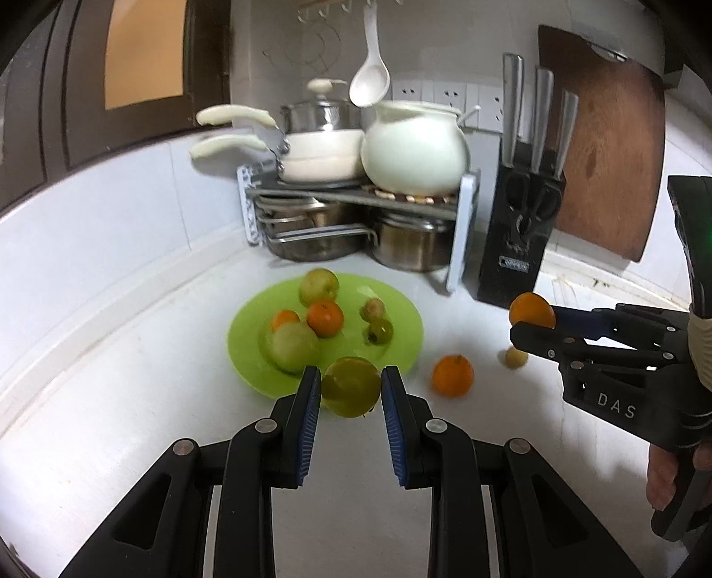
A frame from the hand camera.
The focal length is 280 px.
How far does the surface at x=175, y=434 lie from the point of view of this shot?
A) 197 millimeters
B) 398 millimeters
A)

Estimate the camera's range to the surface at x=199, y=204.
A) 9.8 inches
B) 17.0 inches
B)

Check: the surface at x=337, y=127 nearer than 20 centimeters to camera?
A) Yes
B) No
B)

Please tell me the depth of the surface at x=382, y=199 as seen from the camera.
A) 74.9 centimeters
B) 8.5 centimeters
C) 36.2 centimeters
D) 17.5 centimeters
C)

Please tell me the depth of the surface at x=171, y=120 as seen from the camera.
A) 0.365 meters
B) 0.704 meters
A)

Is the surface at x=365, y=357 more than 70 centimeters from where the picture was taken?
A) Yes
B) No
B)

